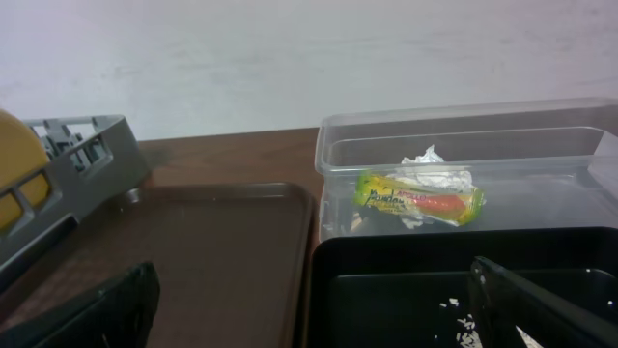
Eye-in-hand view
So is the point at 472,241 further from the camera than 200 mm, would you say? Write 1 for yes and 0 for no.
1

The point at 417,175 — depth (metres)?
0.350 m

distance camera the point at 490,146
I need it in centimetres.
36.7 cm

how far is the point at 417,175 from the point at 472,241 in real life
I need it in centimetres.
9.8 cm

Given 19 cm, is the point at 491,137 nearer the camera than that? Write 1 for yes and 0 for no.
0

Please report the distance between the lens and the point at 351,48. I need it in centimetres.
53.8 cm

